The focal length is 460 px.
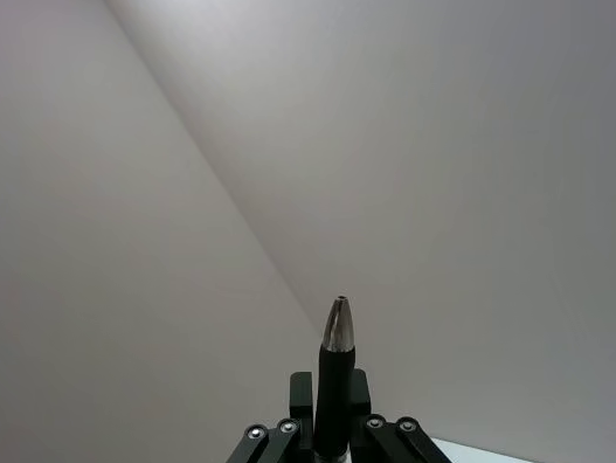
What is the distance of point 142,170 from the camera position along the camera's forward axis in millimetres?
760

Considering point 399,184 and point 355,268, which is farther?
point 355,268

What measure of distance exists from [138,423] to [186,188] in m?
0.382

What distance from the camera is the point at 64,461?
24.99 inches

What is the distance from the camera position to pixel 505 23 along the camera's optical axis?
308 mm

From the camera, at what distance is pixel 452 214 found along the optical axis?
0.446 meters

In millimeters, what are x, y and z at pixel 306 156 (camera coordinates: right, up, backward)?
(-1, 96, -594)

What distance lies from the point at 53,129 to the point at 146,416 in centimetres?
46.0

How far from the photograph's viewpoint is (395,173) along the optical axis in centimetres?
47.9

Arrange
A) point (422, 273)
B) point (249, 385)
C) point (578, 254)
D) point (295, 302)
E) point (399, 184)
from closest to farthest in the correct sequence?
point (578, 254) → point (399, 184) → point (422, 273) → point (249, 385) → point (295, 302)

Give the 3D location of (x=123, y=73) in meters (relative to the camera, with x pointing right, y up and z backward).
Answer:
(-0.304, 0.261, -0.772)

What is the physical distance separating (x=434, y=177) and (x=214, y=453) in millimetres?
578

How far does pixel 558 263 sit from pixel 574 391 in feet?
0.518

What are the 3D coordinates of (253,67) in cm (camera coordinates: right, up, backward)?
(-6.7, 20.2, -57.5)

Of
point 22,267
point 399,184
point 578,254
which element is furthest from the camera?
point 22,267

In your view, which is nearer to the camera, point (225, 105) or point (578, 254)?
point (578, 254)

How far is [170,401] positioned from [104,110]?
475mm

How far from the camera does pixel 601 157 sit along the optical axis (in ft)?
0.998

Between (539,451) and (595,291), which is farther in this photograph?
(539,451)

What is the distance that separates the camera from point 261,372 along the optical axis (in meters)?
0.801

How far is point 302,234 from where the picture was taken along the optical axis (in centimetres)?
73.5

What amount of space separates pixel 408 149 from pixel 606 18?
0.203m

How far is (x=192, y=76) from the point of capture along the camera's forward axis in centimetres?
72.2
